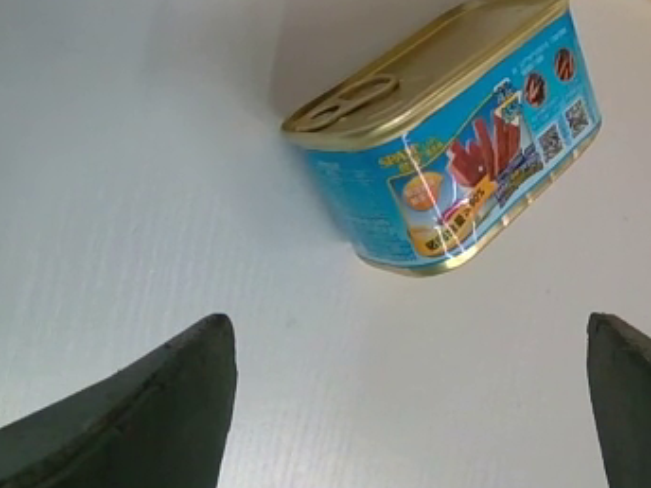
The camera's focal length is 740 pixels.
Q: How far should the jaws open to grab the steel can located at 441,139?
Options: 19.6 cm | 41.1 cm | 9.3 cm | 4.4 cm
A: 9.3 cm
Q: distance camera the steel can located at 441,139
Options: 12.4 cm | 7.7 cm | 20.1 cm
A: 20.1 cm
